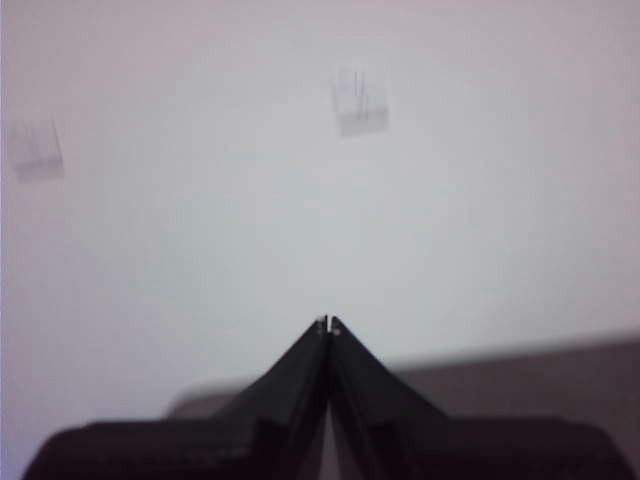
distance camera to pixel <335, 239>: 0.815 m.
pixel <488, 291> depth value: 0.831 m.
pixel <198, 185> camera distance: 0.799 m.
pixel <609, 366> camera depth: 0.762 m.
pixel <198, 185> → pixel <488, 291> length: 0.555 m.
